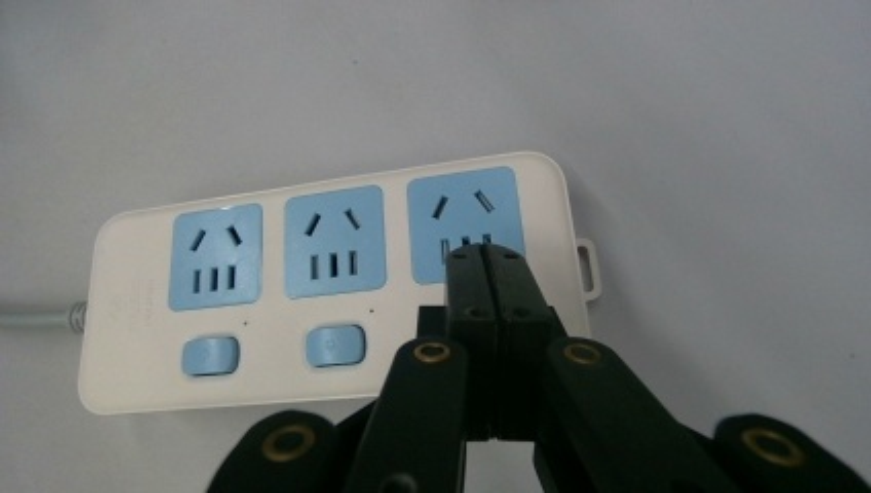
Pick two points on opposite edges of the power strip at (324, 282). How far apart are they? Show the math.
Actual size ≈ 6.8 cm
Endpoints: (310, 186), (342, 397)
Apparent size = √((342 - 310)² + (397 - 186)²) = 213 px
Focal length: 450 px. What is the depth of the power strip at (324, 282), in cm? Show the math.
Depth = focal length × actual size / apparent size = 450 × 6.8 / 213 = 14.4 cm
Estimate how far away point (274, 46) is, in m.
0.205
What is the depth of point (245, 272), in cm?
14.6
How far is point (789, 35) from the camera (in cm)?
16.1
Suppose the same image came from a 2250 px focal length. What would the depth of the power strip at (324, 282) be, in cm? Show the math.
Depth = focal length × actual size / apparent size = 2250 × 6.8 / 213 = 71.8 cm
